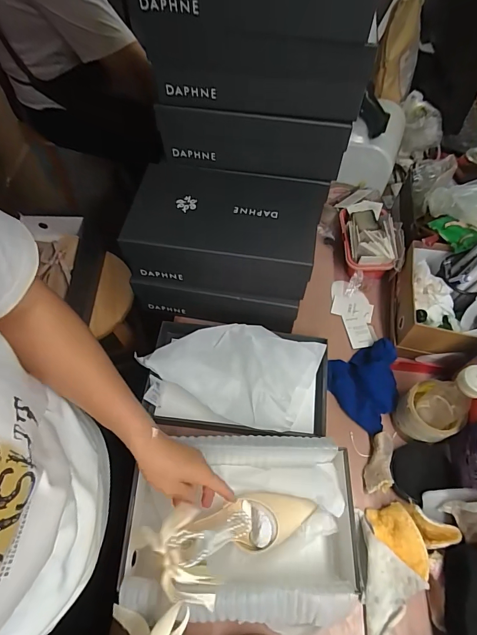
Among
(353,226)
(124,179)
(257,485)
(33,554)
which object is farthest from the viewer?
(124,179)

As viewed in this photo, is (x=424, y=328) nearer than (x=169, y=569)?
No

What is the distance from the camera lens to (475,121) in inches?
36.05

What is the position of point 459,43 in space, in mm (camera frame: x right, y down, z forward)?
(524, -637, 927)

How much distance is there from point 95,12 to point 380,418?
964 millimetres

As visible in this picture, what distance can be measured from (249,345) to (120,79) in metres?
0.697

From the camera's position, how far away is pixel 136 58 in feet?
2.726

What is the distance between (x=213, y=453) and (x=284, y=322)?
0.266 meters

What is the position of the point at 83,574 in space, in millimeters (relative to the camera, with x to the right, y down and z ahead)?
(-170, 286, 383)

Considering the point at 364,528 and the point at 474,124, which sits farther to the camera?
the point at 474,124

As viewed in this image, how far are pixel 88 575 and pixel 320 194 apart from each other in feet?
2.084

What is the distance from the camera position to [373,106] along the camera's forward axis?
2.699ft

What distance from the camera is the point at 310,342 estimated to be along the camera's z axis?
2.110ft

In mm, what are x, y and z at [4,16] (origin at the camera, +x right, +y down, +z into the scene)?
(-496, -635, 877)

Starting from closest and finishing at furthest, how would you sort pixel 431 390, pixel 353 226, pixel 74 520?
pixel 74 520 → pixel 431 390 → pixel 353 226

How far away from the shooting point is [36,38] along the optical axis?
92.8cm

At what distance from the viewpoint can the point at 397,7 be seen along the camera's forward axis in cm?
78.1

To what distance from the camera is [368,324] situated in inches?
28.15

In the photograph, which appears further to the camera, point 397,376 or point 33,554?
point 397,376

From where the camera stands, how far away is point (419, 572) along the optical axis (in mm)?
454

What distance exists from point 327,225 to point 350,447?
0.495 m

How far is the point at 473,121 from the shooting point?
908 mm

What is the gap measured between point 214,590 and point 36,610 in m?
0.187
